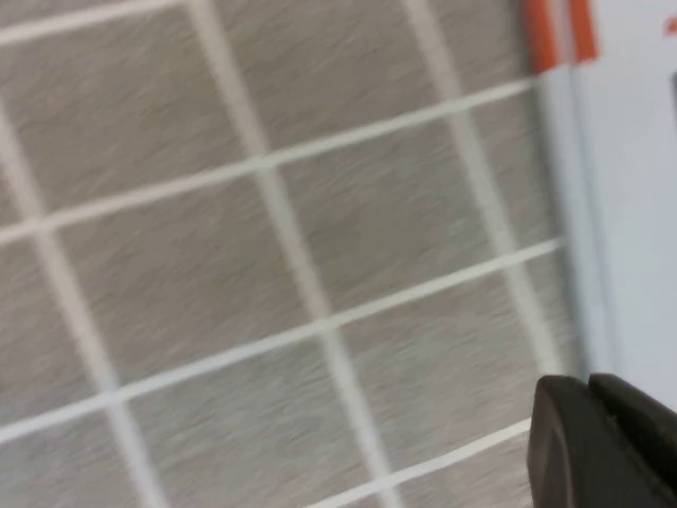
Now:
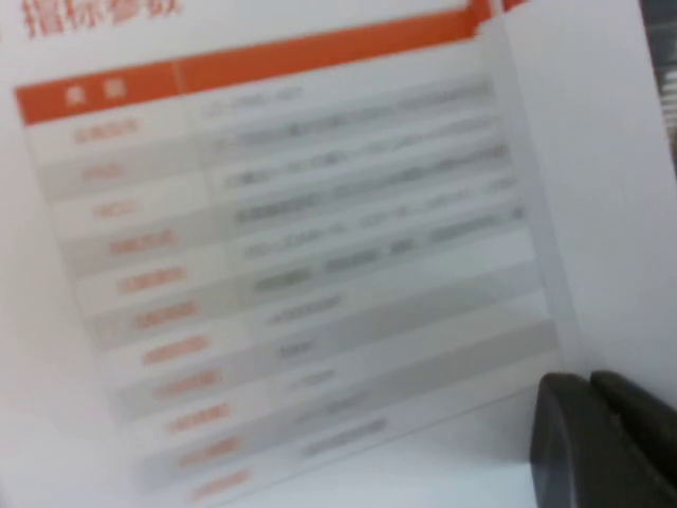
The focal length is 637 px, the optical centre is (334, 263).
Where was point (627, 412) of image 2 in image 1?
on the gripper
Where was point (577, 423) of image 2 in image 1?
on the gripper
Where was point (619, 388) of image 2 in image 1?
on the gripper
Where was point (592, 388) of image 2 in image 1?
on the gripper
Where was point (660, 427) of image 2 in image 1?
on the gripper
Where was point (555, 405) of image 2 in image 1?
on the gripper
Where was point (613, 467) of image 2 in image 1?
on the gripper
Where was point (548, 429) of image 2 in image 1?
on the gripper
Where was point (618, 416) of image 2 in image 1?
on the gripper
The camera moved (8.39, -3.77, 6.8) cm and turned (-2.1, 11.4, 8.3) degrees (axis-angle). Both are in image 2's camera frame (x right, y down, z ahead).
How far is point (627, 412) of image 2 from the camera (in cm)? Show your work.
Same point in image 1: it moves with the camera, so can't triangulate
Estimated depth: about 9.5 cm
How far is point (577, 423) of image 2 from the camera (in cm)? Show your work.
Same point in image 1: it moves with the camera, so can't triangulate
Estimated depth: about 9.1 cm
